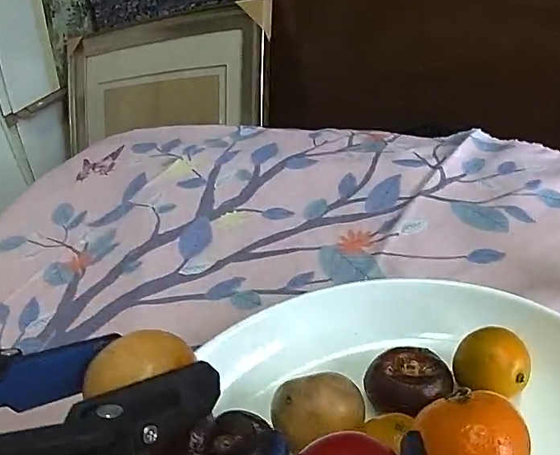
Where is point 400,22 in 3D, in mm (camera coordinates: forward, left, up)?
(956, -235, 440)

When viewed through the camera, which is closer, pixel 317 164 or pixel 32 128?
pixel 317 164

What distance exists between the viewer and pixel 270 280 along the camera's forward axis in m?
0.339

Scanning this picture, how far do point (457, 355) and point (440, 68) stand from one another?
0.873 metres

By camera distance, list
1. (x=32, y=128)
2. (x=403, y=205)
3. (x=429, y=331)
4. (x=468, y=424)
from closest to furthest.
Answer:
(x=468, y=424), (x=429, y=331), (x=403, y=205), (x=32, y=128)

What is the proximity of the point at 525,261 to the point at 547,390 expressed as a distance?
0.123 meters

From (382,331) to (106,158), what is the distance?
445 millimetres

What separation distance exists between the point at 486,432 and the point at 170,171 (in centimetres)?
42.3

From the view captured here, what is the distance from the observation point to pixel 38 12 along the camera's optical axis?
124.7 centimetres

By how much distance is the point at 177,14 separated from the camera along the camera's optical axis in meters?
1.147

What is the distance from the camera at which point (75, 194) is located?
514 mm

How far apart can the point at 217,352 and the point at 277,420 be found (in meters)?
0.055

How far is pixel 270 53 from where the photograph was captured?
1.106m

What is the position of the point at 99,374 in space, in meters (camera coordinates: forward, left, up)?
(0.152, 0.061, -0.046)

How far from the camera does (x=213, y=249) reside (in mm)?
382

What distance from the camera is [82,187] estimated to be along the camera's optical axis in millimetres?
526

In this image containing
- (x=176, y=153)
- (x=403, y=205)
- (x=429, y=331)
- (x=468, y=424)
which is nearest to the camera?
(x=468, y=424)

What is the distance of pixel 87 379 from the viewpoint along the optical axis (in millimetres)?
156

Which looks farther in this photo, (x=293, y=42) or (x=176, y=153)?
(x=293, y=42)

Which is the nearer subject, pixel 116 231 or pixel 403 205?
pixel 403 205

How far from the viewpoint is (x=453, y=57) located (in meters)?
0.936

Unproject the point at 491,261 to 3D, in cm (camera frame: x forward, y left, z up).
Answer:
(31.4, -14.2, -2.0)

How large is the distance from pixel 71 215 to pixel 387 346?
14.24 inches
